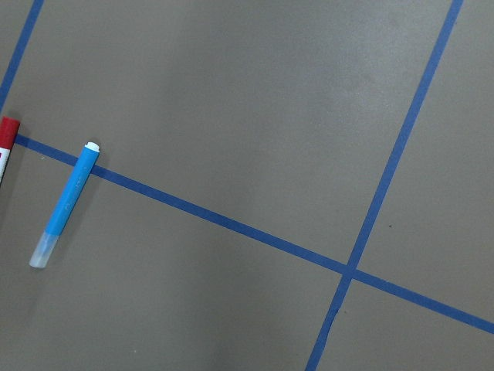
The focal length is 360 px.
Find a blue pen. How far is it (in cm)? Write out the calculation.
Location: (89, 154)
Opposite edges: (35, 267), (94, 143)
Size in pixels = sqrt((94 - 35)^2 + (267 - 143)^2) = 137 px
Real size: about 13.5 cm
Distance = focal length * real size / size in pixels = 360 * 13.5 / 137 = 35.5 cm
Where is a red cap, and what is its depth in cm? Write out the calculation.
Location: (9, 125)
Opposite edges: (2, 147), (12, 118)
Size in pixels = sqrt((12 - 2)^2 + (147 - 118)^2) = 31 px
Real size: about 3.0 cm
Distance = focal length * real size / size in pixels = 360 * 3.0 / 31 = 34.8 cm
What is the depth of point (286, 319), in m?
0.353
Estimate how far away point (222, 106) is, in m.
0.359
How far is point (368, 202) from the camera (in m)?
0.353
